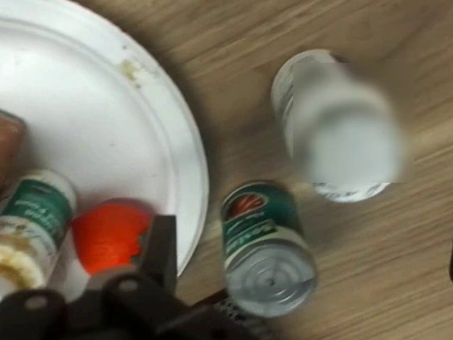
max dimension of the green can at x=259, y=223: 8 cm.
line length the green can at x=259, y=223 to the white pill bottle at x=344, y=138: 8 cm.
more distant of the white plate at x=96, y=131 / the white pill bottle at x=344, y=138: The white plate.
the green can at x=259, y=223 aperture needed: 4 cm.
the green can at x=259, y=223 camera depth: 27 cm.
